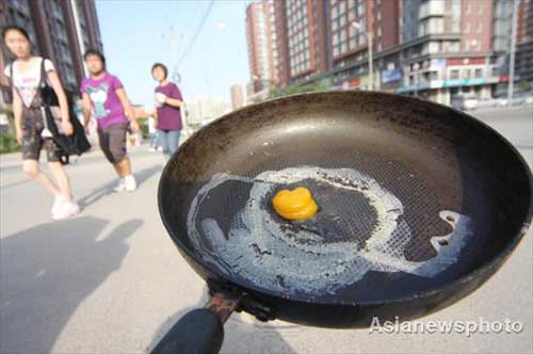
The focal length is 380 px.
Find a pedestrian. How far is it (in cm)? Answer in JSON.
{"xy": [109, 116], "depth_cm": 435.7}
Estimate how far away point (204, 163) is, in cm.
176.2
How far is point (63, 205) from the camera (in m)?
4.081
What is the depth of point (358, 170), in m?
1.740
